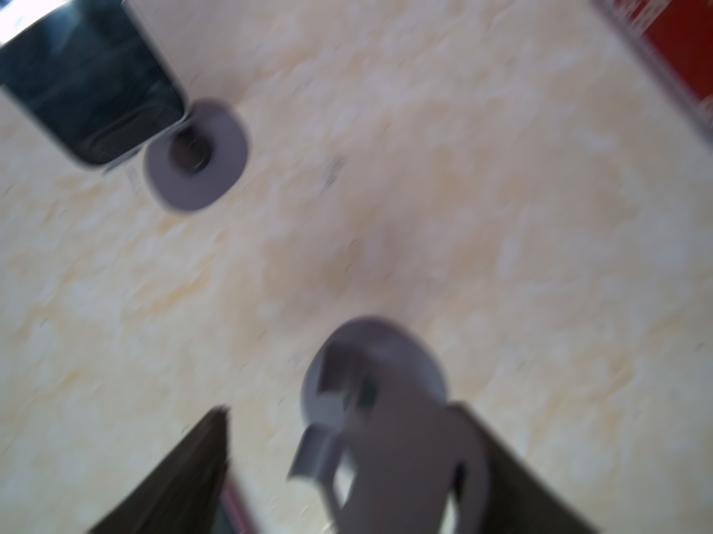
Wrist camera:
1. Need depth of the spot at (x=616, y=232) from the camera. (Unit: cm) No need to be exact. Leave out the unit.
19
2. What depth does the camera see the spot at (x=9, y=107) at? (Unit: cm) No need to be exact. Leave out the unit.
25
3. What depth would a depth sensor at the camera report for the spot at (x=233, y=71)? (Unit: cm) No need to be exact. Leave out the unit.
23
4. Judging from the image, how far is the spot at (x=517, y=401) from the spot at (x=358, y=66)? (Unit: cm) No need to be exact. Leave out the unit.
23
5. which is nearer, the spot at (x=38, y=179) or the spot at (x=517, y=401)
spot at (x=517, y=401)
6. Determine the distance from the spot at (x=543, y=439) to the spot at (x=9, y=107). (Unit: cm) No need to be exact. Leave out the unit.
49
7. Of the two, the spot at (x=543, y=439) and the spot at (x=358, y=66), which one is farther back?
spot at (x=358, y=66)
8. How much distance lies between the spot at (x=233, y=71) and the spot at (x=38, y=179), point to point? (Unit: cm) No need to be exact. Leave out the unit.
19
